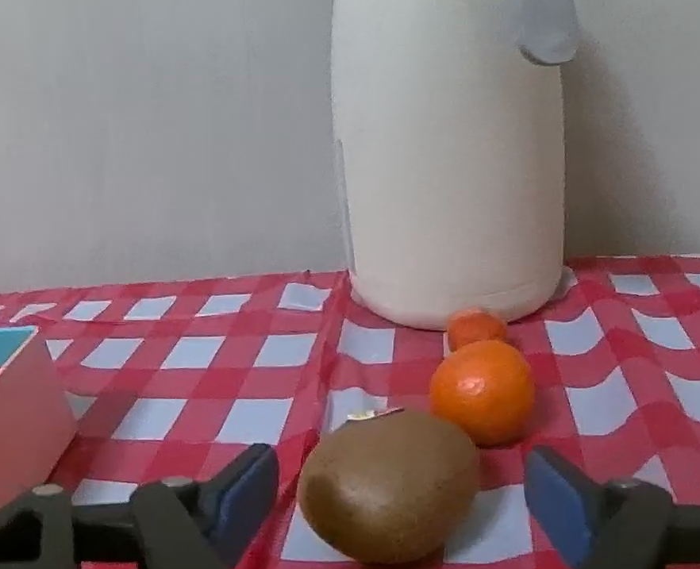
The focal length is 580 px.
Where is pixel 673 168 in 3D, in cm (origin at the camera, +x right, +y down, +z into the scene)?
(24.1, -9.0, 39.2)

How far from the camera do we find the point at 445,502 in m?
0.169

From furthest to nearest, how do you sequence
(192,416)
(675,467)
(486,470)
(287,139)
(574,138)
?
(287,139)
(574,138)
(192,416)
(486,470)
(675,467)

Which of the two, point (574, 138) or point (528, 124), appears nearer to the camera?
point (528, 124)

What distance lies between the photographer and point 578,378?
26.0 cm

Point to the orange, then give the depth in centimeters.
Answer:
(481, 389), 21.6 centimeters

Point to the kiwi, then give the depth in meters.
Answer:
(390, 482), 0.170 meters

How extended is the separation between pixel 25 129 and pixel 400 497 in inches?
18.43

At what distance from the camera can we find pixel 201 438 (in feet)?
0.841

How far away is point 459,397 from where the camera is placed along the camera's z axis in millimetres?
218

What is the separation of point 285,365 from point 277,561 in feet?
0.431

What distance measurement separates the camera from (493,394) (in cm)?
21.5

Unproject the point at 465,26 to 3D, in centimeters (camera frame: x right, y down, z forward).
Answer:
(5.1, -12.0, 25.3)

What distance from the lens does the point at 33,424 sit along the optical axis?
0.749ft

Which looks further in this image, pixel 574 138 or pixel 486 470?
pixel 574 138

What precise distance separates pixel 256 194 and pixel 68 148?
177 mm

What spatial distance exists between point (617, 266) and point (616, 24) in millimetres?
173

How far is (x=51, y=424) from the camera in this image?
0.796ft

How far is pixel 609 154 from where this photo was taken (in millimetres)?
398
